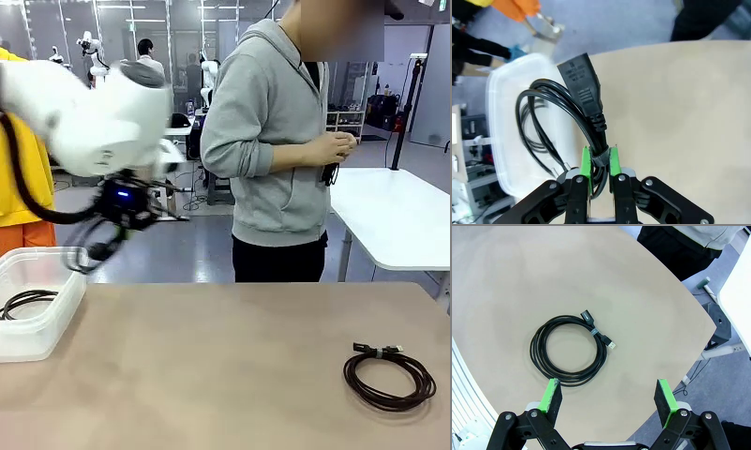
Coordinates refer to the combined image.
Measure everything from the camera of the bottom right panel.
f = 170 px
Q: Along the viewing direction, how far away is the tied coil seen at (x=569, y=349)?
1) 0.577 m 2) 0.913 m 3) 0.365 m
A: 3
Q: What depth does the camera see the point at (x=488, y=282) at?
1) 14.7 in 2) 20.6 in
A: 1
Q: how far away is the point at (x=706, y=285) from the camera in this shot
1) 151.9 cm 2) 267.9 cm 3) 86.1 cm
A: 1
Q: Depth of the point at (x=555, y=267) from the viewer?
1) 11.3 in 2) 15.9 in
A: 2
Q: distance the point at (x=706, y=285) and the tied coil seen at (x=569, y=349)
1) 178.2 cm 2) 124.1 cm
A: 1
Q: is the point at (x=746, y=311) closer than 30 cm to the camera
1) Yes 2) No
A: 2
